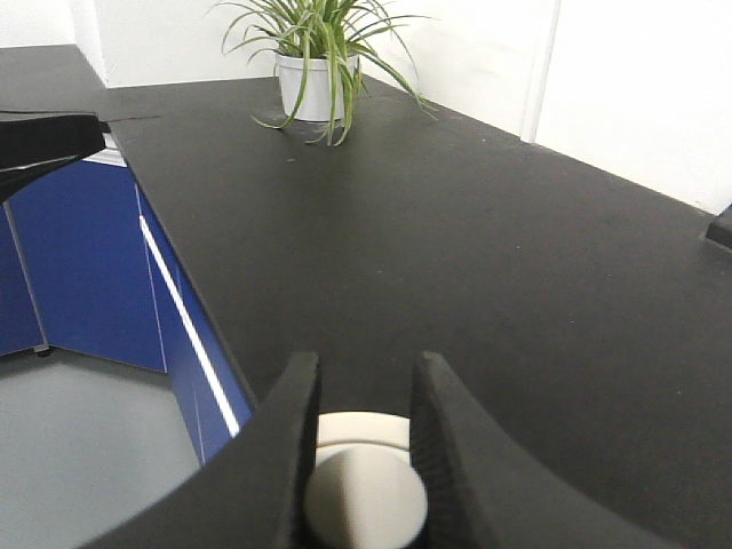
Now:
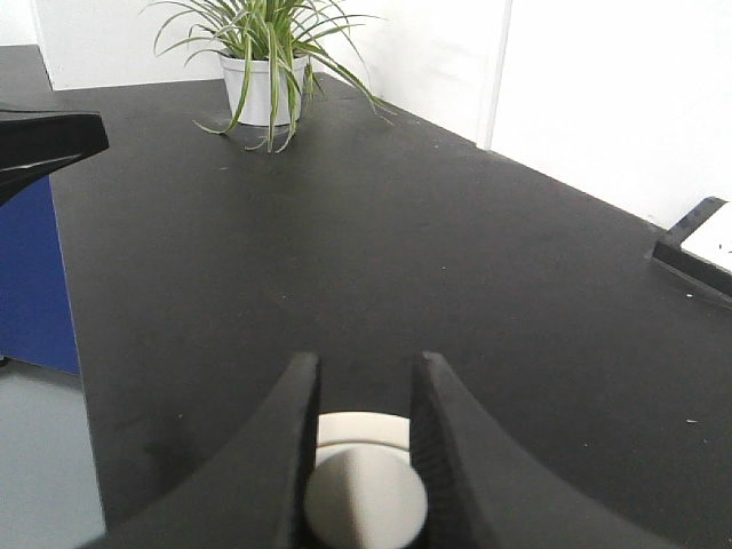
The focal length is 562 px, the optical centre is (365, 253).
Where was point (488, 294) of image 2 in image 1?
[561, 270]
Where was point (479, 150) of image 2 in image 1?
[524, 143]
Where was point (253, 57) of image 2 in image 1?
[310, 56]
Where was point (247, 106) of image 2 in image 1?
[304, 103]
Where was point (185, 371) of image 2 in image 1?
[307, 332]
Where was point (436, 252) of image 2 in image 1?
[505, 233]
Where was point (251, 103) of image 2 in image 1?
[307, 99]
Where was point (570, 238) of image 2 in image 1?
[625, 222]
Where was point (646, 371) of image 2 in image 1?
[716, 335]
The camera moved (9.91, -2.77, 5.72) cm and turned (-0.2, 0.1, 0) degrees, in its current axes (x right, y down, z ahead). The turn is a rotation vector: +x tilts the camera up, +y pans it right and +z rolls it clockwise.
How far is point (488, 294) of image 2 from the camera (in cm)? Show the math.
In image 1: (561, 270)
Lens distortion: small
Corrected for the turn = (561, 270) rotated by (0.2, -0.1, 0) degrees = (560, 268)
Parallax in x = 560 - 488 = 72 px
Pixels from centre = 560 - 365 = 195 px
Depth = (focal length × move right - pixels from centre × move ahead) / parallax = (562 × 9.91 - 195 × 5.72) / 72 = (5569.42 - 1115.4) / 72 = 4454.02 / 72 = 61.9 cm
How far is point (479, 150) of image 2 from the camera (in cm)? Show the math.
In image 1: (524, 143)
Lens distortion: small
Corrected for the turn = (524, 143) rotated by (0.2, -0.1, 0) degrees = (523, 141)
Parallax in x = 523 - 479 = 44 px
Pixels from centre = 523 - 365 = 158 px
Depth = (focal length × move right - pixels from centre × move ahead) / parallax = (562 × 9.91 - 158 × 5.72) / 44 = (5569.42 - 903.76) / 44 = 4665.66 / 44 = 106.0 cm
